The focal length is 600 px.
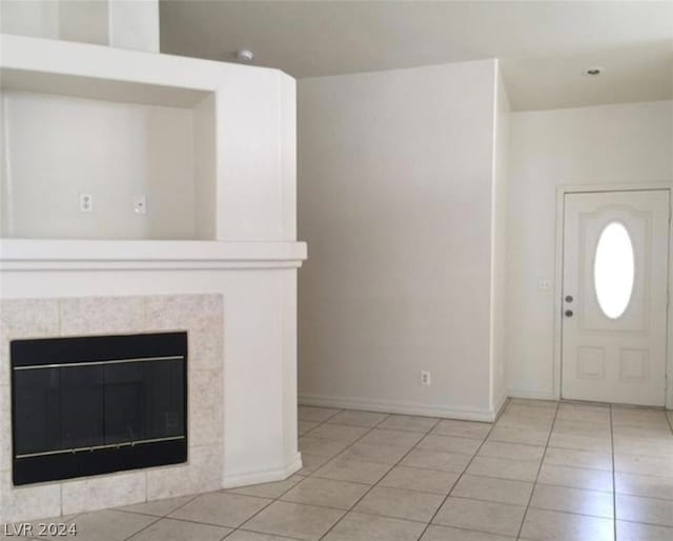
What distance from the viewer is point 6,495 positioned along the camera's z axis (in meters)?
2.89

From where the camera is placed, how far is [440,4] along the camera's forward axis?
3.62 m

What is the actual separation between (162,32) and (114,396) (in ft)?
8.13

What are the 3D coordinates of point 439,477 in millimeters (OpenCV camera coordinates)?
(598, 1206, 3516)

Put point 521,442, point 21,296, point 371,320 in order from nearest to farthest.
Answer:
1. point 21,296
2. point 521,442
3. point 371,320

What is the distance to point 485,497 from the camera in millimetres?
3221

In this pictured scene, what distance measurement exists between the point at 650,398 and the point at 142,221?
4534 millimetres

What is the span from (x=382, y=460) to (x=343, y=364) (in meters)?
1.36

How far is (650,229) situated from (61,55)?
479 centimetres

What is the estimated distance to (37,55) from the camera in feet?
9.48

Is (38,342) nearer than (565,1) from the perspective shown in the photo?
Yes

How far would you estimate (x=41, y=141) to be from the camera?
3.25 m

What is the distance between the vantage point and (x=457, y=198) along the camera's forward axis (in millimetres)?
4684

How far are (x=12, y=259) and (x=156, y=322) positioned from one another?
0.74 metres

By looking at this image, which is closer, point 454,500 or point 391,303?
point 454,500

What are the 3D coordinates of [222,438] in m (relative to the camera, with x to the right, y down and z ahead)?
(-0.63, 0.92, 3.31)

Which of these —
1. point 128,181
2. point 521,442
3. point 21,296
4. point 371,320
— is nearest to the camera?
point 21,296

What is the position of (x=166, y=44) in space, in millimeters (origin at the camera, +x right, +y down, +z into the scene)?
(-1219, -1619, 4324)

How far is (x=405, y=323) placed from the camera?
487 cm

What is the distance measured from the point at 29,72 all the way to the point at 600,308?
15.9 ft

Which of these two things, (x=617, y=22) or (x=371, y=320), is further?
(x=371, y=320)

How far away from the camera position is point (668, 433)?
4.51 m

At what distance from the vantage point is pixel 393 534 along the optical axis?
110 inches
